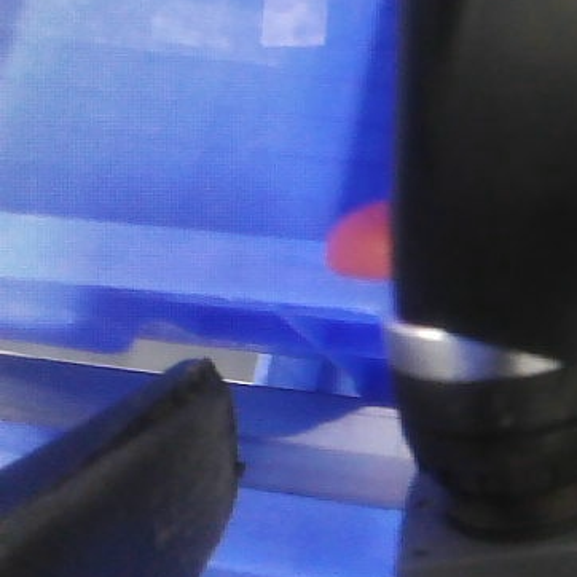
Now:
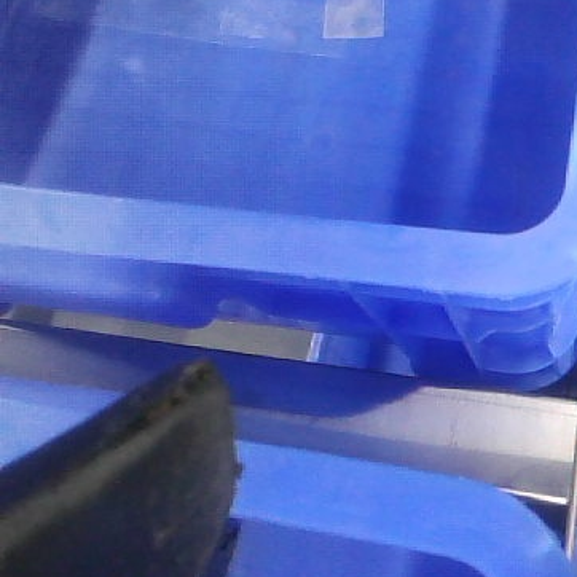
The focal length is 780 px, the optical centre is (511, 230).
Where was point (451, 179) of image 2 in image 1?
hidden
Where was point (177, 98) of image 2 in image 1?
[106, 107]
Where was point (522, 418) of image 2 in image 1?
hidden
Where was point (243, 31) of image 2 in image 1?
[176, 38]
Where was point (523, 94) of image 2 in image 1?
hidden
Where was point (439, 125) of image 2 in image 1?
[383, 135]
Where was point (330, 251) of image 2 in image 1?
[253, 269]
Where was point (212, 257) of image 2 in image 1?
[123, 278]
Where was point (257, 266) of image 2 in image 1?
[173, 287]
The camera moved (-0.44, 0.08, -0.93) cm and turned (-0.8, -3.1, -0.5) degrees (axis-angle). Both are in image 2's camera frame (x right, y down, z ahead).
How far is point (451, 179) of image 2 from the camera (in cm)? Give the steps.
In image 1: hidden, so can't triangulate
Estimated depth ≈ 36.2 cm
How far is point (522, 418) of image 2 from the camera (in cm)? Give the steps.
In image 1: hidden, so can't triangulate
Estimated depth ≈ 30.4 cm
